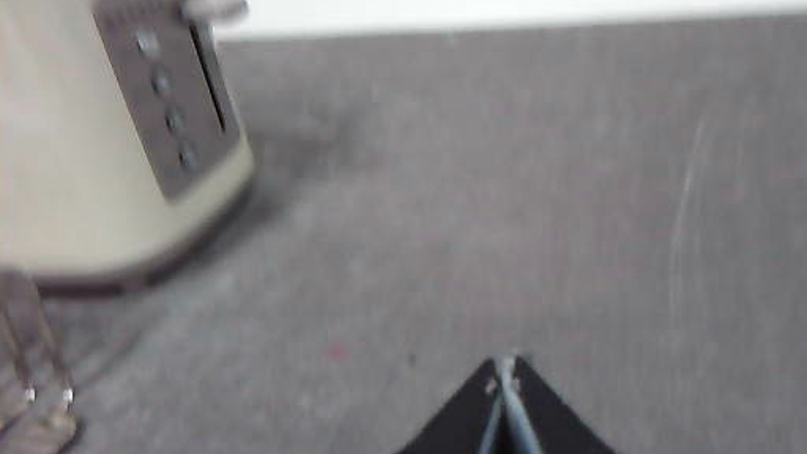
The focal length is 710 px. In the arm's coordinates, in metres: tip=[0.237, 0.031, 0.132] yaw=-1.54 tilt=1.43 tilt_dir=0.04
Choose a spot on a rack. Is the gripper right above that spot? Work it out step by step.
Rack: at (22, 385)
Going straight down, the gripper lands: below the image
Offset right in the image: about -0.227 m
Offset up in the image: about 0.158 m
Image right, in the arm's axes = (cos(yaw), sin(yaw)) = (cos(-1.54), sin(-1.54)) = (0.031, -1.000)
Image up, in the arm's axes = (-sin(yaw), cos(yaw)) = (1.000, 0.031)
Move = offset right * image right + offset up * image up = -0.227 * (0.031, -1.000) + 0.158 * (1.000, 0.031) = (0.151, 0.232) m
Target = tip + move = (0.237, 0.031) + (0.151, 0.232) = (0.388, 0.263) m
Length of the move = sqrt(0.151^2 + 0.232^2) = 0.277 m
Lined up (within 0.02 m)? 0.277 >= 0.02, so no
